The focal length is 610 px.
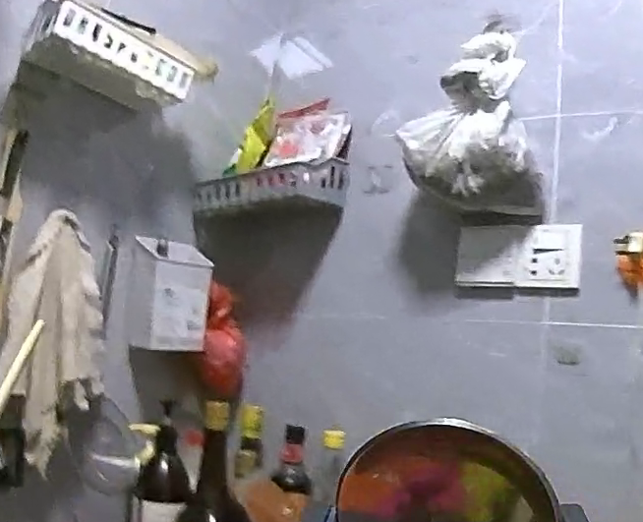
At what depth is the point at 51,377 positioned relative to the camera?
29.72 inches

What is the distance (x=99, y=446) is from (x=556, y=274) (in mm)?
704

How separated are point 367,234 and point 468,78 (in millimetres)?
285

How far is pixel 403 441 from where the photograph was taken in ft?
0.343

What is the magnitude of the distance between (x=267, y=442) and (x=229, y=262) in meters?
0.329

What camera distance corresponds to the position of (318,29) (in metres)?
1.141

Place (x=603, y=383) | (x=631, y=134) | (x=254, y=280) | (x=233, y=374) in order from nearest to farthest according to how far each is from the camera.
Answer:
(x=603, y=383), (x=631, y=134), (x=233, y=374), (x=254, y=280)

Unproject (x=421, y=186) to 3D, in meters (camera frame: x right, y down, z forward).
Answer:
(0.129, -0.100, 0.792)

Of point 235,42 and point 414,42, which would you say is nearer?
point 414,42

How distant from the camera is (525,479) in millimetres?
97

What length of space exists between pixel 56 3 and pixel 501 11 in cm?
66.4

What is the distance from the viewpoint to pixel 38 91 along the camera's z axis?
800 millimetres

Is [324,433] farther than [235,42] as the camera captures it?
No

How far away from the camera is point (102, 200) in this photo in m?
0.891

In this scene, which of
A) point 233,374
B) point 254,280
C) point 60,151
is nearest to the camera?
point 60,151

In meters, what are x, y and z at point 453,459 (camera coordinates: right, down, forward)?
(0.023, 0.035, 0.101)

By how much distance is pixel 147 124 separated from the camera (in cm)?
95.9

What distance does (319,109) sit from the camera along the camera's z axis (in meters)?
1.017

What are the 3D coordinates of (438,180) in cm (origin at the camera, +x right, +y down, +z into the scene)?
(14.8, -10.6, 76.9)

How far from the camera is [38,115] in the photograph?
0.801m

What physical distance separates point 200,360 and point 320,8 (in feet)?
2.360

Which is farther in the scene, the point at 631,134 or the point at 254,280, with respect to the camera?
the point at 254,280

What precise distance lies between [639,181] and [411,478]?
72.1cm
